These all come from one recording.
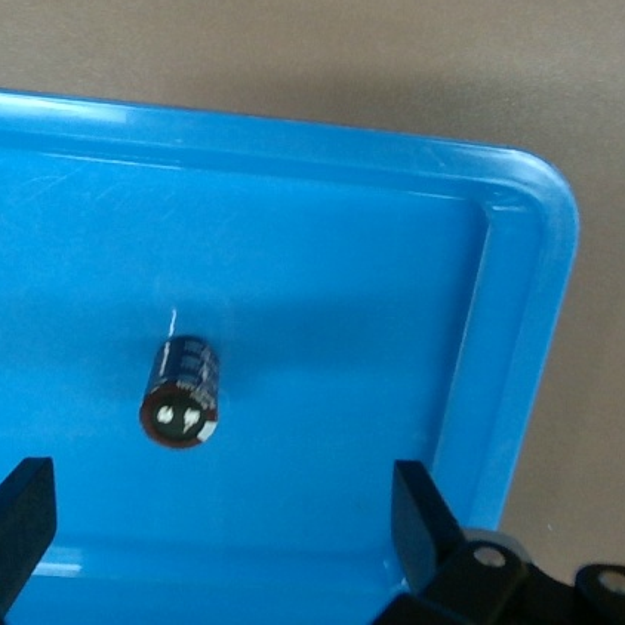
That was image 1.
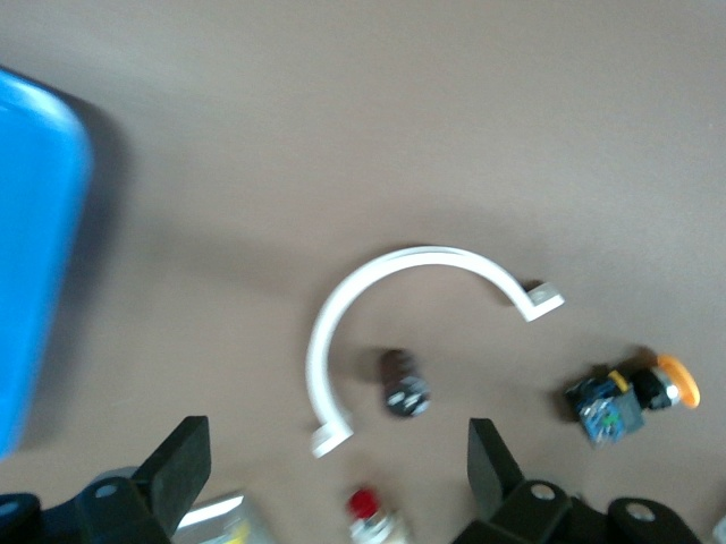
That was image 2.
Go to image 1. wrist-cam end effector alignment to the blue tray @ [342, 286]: Right 5 centimetres, up 5 centimetres
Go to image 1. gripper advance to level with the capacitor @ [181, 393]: 6 centimetres
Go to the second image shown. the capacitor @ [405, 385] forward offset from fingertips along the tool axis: 11 centimetres
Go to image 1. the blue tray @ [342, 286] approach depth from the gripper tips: 10 centimetres
